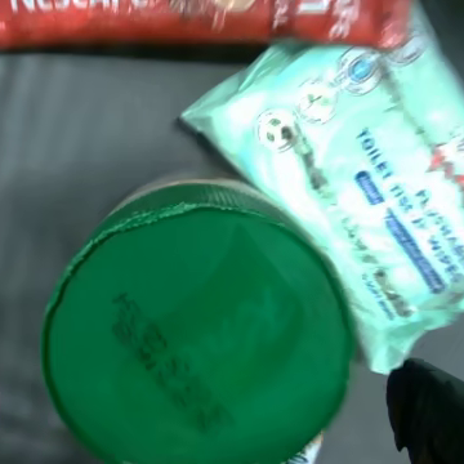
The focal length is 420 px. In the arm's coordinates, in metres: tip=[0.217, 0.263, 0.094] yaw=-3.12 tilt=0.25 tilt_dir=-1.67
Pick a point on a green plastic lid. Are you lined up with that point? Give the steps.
Green plastic lid: at (197, 337)
Where the gripper would land: (194, 380)
Gap right in the image ≈ 0.000 m
Gap up in the image ≈ 0.014 m
Image right, in the arm's axes = (cos(yaw), sin(yaw)) = (cos(-3.12), sin(-3.12)) = (-1.000, -0.022)
Image up, in the arm's axes = (-sin(yaw), cos(yaw)) = (0.022, -1.000)
Move = gap right * image right + gap up * image up = 0.000 * (-1.000, -0.022) + 0.014 * (0.022, -1.000) = (0.000, -0.014) m
New position = tip + move = (0.217, 0.263) + (0.000, -0.014) = (0.217, 0.249) m
Length of the move = sqrt(0.000^2 + (-0.014)^2) = 0.014 m
Lined up (within 0.02 m)? 0.014 < 0.02, so yes
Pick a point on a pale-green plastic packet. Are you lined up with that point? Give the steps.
Pale-green plastic packet: at (391, 182)
Where the gripper would land: (194, 380)
Gap right in the image ≈ 0.064 m
Gap up in the image ≈ 0.042 m
Image right, in the arm's axes = (cos(yaw), sin(yaw)) = (cos(-3.12), sin(-3.12)) = (-1.000, -0.022)
Image up, in the arm's axes = (-sin(yaw), cos(yaw)) = (0.022, -1.000)
Move = gap right * image right + gap up * image up = 0.064 * (-1.000, -0.022) + 0.042 * (0.022, -1.000) = (-0.063, -0.043) m
New position = tip + move = (0.217, 0.263) + (-0.063, -0.043) = (0.154, 0.220) m
Length of the move = sqrt((-0.063)^2 + (-0.043)^2) = 0.076 m
Lined up (within 0.02 m)? 0.076 >= 0.02, so no
